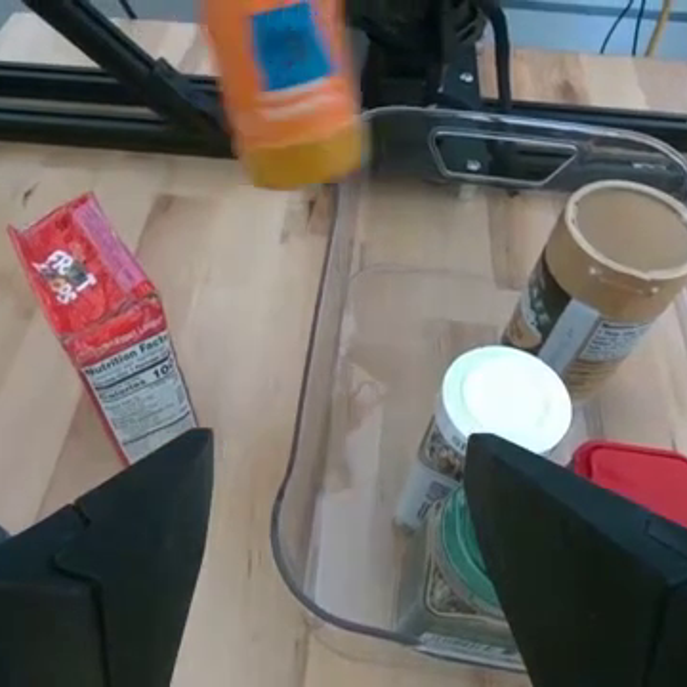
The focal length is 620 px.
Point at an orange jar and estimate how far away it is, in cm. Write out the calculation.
Pixel: (285, 86)
Edges: (223, 99), (352, 76)
Size in the image = sqrt((352 - 223)^2 + (99 - 76)^2) = 131 px
Physical size: about 4.4 cm
Distance from the camera = focal length * physical size / size in the image = 620 * 4.4 / 131 = 20.8 cm
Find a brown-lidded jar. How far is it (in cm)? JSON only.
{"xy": [621, 258], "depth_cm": 25.9}
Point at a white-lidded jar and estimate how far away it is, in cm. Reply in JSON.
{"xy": [506, 405], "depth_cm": 21.3}
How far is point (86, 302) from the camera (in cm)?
23.0
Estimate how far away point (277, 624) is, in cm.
27.6
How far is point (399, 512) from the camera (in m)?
0.301
